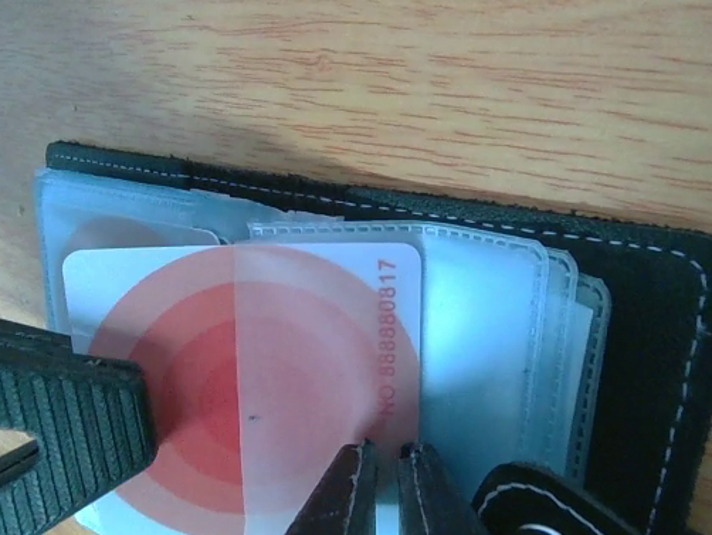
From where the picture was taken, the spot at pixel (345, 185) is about 10 centimeters away.
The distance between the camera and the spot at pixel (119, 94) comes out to 13 centimeters.
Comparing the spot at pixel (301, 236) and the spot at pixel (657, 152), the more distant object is the spot at pixel (301, 236).
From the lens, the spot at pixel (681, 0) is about 6 centimeters away.
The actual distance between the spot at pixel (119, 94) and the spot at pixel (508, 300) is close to 10 centimeters.
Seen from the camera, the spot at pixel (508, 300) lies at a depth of 8 centimeters.
